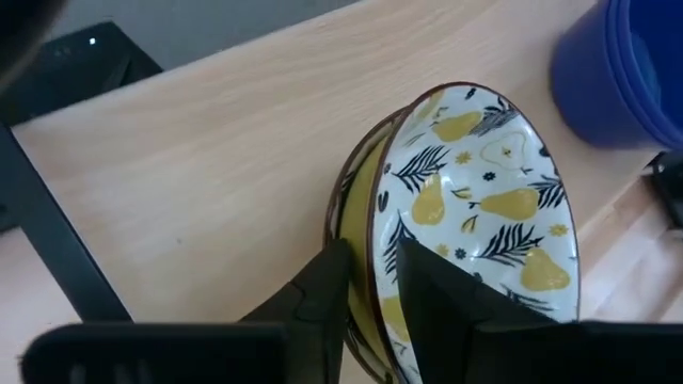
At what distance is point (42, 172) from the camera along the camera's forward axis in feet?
0.442

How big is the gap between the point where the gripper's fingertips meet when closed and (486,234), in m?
0.073

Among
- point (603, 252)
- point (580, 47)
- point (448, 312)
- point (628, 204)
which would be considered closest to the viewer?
point (448, 312)

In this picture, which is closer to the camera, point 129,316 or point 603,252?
point 129,316

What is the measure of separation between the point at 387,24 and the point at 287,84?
7.6 cm

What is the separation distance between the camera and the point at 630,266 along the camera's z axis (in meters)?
0.475

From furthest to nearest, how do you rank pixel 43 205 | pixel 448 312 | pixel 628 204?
1. pixel 628 204
2. pixel 43 205
3. pixel 448 312

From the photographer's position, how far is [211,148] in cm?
15.9

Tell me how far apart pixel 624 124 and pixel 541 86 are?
56 mm

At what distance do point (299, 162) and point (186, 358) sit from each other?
142 millimetres

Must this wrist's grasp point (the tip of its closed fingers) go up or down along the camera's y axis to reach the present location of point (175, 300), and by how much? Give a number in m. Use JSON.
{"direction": "down", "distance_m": 0.026}

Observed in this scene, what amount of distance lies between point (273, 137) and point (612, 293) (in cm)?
51.0

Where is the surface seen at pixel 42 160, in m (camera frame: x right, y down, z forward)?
(-0.119, -0.014, 0.135)

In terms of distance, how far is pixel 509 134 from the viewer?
15.1 centimetres

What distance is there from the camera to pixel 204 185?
6.15 inches

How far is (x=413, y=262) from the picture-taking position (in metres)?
0.087

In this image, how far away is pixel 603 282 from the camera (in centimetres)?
45.2

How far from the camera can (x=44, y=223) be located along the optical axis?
0.422 ft

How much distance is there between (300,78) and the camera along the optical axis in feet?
0.589

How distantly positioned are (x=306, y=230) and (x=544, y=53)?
21.5 centimetres

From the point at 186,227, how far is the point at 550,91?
0.821 ft

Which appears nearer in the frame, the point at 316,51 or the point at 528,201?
the point at 528,201

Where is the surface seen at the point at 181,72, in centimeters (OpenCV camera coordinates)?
(-7.5, -5.7, 15.9)

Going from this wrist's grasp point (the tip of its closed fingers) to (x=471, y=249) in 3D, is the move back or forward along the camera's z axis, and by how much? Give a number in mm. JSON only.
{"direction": "forward", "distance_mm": 47}

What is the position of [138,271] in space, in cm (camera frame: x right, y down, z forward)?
(-8.6, 3.2, 14.2)

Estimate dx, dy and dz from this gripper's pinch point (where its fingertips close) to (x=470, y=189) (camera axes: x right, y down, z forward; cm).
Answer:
(4.7, -2.2, 4.6)

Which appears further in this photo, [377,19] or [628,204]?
[628,204]
